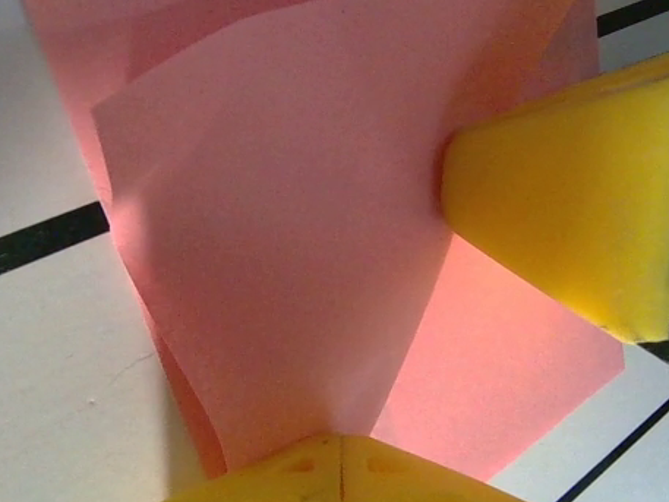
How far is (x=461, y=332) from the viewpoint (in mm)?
107

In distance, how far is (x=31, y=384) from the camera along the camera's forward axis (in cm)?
6.9

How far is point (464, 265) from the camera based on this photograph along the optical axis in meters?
0.105

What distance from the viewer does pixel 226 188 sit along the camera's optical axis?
7.8 cm

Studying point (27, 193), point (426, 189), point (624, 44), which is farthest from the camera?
point (624, 44)

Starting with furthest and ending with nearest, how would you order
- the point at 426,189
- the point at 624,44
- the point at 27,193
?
1. the point at 624,44
2. the point at 426,189
3. the point at 27,193

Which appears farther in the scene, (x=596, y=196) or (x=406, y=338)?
(x=406, y=338)

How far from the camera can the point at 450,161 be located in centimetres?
9.4

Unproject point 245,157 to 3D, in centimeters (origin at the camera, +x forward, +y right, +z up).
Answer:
(7.8, -1.2, 1.3)

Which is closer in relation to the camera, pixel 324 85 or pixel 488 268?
pixel 324 85

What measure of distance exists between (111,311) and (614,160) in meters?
0.065

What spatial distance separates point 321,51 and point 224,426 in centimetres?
5.5

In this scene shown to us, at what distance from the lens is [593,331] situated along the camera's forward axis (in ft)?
0.426

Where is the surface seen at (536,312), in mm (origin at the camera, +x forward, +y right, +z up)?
(118, 41, -12)

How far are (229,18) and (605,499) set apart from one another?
0.143 meters

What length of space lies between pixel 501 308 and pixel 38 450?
0.267 feet

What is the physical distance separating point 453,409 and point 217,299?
0.054m

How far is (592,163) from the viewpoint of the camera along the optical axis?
0.241ft

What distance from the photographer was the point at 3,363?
67 millimetres

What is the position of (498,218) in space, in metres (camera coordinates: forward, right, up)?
(0.087, 0.024, 0.005)

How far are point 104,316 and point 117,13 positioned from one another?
37 mm

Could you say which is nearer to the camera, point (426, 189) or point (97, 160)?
point (97, 160)

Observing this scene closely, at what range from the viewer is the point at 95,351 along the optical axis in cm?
7.2
